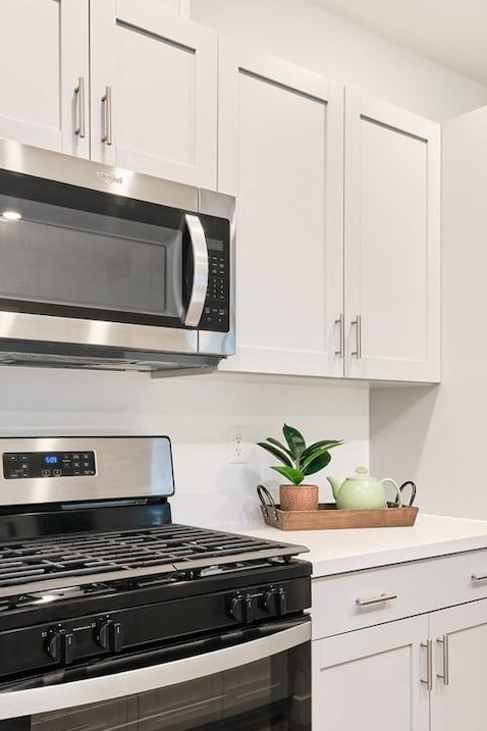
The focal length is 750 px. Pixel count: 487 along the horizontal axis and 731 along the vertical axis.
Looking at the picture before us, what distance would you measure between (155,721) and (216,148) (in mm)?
1400

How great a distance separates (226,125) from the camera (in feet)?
6.69

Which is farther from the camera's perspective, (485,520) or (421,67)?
(421,67)

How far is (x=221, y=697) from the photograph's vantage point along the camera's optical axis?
1.51 meters

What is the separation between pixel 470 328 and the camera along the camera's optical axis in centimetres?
256

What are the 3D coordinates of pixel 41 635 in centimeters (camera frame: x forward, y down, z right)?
(122, 45, -34)

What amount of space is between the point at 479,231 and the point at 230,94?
3.30 feet

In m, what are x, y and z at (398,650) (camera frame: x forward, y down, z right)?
(1.95, 0.75, 0.41)

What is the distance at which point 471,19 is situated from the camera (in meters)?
2.99

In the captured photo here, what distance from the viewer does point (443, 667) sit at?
80.6 inches

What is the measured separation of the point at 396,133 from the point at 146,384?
1.20 m

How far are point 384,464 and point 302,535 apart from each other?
0.76 metres

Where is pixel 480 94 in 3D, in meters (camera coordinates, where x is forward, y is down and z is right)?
(3.54, -1.24, 1.08)

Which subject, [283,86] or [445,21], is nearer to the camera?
[283,86]

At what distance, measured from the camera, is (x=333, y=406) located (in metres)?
2.73

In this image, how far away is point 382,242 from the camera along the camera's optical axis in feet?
8.12

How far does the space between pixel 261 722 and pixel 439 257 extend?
5.58ft

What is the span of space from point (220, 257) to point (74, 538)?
0.79m

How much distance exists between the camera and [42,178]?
160 centimetres

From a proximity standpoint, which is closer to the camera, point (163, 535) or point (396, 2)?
point (163, 535)

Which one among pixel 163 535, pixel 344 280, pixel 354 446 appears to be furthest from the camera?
pixel 354 446

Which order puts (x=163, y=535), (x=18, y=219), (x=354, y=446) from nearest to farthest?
1. (x=18, y=219)
2. (x=163, y=535)
3. (x=354, y=446)

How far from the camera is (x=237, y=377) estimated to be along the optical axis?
88.7 inches
